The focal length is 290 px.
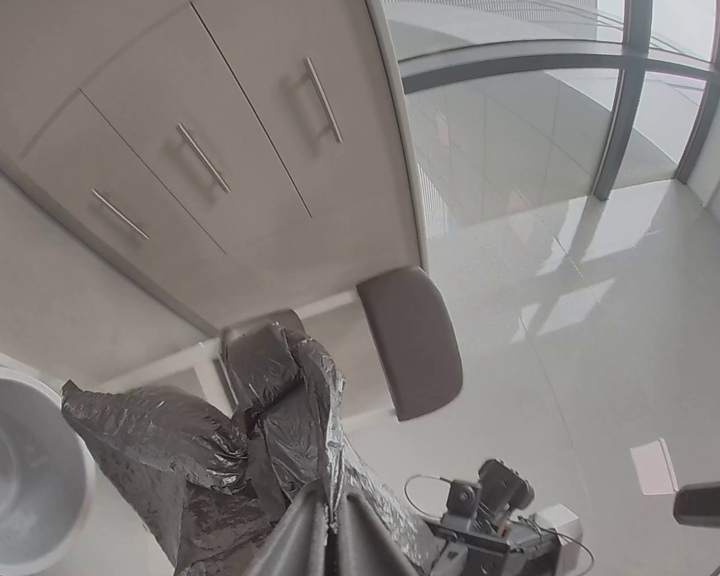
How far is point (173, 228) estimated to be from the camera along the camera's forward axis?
0.561 metres

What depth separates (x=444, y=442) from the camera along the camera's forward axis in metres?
0.981

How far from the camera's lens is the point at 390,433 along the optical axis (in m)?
1.049

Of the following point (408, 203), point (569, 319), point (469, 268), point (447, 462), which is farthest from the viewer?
point (469, 268)

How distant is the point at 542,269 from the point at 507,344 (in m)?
0.450

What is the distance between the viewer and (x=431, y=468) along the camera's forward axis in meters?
0.934

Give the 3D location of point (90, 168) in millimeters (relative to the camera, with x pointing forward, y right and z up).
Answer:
(398, -488, 247)

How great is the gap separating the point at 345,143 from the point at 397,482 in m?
1.069

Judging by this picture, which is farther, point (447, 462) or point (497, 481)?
point (447, 462)

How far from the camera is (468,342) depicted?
119.4 centimetres

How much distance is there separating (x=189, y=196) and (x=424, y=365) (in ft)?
2.171

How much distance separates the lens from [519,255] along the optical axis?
1383 millimetres

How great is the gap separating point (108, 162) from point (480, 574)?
771 mm

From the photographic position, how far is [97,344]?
0.515 m

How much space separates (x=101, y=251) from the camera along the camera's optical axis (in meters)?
0.593

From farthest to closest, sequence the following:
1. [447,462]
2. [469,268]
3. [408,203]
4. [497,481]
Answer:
[469,268], [447,462], [408,203], [497,481]

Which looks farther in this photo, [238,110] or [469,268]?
[469,268]

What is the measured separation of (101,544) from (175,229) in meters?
0.699

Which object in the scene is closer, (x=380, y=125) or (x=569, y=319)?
(x=380, y=125)

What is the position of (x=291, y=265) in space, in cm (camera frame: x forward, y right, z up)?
(73.6, -17.4, 6.0)

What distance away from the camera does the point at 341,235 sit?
0.690m

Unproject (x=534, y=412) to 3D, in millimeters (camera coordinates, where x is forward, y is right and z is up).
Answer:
(963, 675, -444)

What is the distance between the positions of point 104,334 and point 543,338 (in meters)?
1.512
